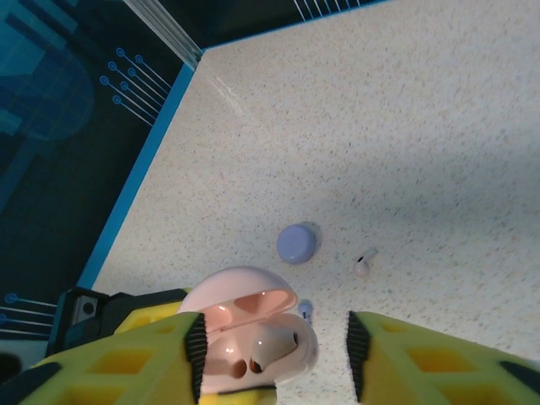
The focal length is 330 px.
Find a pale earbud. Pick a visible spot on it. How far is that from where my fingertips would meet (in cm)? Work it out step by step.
Where the fingertips would meet: at (276, 328), depth ≈ 9.3 cm
Pale earbud: at (274, 342), depth ≈ 11.5 cm
Ahead = object depth - fingertip depth = 11.5 - 9.3 = 2.2 cm
Right of the fingertips ≈ 0.0 cm
Down from the fingertips ≈ 1.3 cm
Total distance = √(ahead² + right² + down²) = √(2.2² + 0.0² + 1.3²) = 2.6 cm
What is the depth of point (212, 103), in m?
0.664
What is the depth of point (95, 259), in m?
0.665
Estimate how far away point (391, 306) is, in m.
0.332
